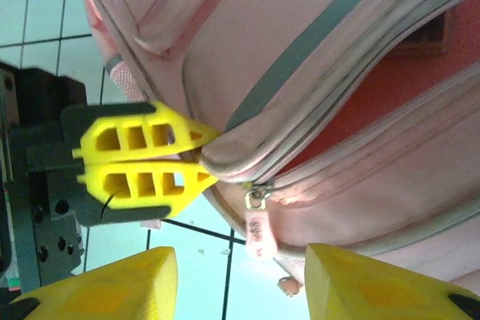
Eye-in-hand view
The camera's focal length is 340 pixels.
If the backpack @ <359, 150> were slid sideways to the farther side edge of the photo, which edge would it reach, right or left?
Left.
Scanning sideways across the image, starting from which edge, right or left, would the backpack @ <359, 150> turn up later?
Left.
